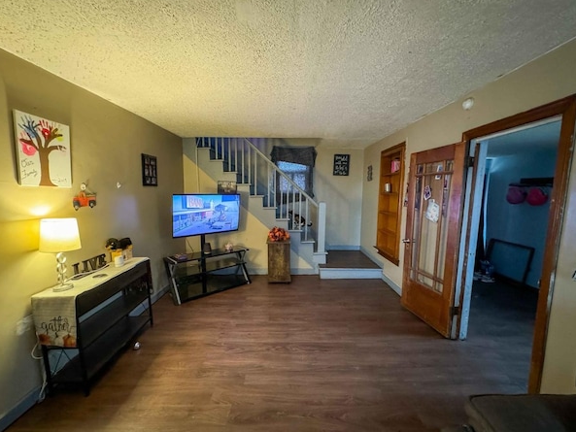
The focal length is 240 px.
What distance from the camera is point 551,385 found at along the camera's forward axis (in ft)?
5.02

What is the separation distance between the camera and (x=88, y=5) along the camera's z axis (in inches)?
46.0

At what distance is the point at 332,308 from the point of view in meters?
3.12

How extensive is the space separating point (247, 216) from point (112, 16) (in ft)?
10.7

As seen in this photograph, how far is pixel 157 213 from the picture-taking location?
3373mm

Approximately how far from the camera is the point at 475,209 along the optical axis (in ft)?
7.64

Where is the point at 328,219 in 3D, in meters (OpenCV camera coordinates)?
(0.94, 0.10, 5.51)

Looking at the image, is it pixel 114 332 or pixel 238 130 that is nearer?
pixel 114 332

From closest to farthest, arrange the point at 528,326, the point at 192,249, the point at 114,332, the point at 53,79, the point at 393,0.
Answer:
the point at 393,0
the point at 53,79
the point at 114,332
the point at 528,326
the point at 192,249

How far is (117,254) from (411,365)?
9.67ft

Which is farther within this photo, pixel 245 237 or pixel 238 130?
pixel 245 237

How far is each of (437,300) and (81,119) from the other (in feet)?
12.9

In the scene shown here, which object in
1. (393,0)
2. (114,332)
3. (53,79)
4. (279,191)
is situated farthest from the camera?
(279,191)

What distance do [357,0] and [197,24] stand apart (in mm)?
843

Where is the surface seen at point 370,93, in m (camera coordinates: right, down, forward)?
(0.76, -1.12, 2.23)

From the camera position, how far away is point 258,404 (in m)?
1.65

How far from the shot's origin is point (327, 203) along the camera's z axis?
5502 mm

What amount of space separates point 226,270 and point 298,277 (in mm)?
1364

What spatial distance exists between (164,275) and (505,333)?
172 inches

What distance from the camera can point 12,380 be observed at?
4.90 feet

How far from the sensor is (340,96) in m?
2.29

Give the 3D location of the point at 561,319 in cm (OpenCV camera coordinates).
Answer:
(170, 65, 148)

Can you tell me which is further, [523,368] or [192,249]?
[192,249]
